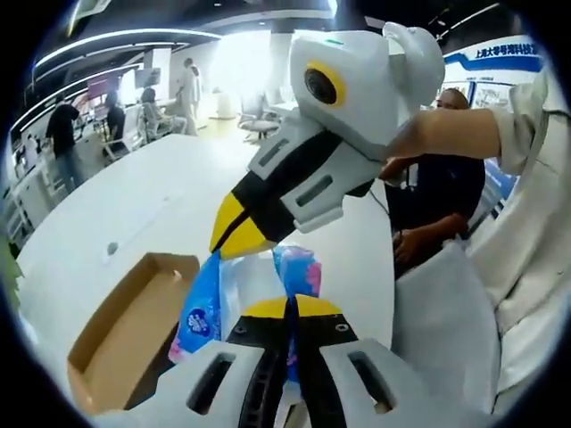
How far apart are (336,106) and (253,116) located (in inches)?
105.54

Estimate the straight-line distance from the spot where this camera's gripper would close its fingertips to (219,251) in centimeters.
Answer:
5.5

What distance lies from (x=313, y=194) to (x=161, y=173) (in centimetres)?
65.2

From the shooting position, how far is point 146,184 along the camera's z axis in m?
0.48

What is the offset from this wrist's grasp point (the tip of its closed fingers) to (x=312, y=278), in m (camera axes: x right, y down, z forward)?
(0.017, -0.002, 0.007)

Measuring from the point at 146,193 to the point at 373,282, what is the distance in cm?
64.8

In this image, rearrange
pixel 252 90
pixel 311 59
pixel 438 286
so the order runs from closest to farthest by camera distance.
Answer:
pixel 311 59 → pixel 438 286 → pixel 252 90

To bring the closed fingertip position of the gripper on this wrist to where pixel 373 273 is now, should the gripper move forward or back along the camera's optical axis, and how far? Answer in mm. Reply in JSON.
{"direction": "forward", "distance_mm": 224}

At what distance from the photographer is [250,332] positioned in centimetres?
6.6

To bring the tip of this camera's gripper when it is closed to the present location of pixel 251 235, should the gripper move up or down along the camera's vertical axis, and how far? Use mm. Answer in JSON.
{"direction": "up", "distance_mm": 35}

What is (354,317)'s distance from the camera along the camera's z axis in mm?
270

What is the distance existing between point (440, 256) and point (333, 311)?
1.026ft

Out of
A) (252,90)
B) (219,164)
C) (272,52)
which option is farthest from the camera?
(272,52)

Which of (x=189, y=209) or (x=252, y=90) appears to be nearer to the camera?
(x=189, y=209)

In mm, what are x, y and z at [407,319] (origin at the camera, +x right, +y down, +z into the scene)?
(215, 201, 262)

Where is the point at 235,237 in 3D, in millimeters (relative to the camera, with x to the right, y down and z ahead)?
(-39, 17, 122)

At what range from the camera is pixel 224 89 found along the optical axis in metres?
3.78

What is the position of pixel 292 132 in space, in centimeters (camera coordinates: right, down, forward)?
(0.0, -5.9, 13.0)

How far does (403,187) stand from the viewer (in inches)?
42.97

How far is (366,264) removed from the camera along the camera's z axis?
36.6 cm

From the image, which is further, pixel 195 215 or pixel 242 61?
pixel 242 61

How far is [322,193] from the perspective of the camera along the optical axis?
4.47 inches

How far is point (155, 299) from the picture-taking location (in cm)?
22.4

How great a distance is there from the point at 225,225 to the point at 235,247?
0.058ft

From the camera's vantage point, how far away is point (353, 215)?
0.49 metres

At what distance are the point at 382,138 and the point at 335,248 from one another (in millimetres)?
332

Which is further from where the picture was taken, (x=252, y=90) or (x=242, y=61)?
(x=242, y=61)
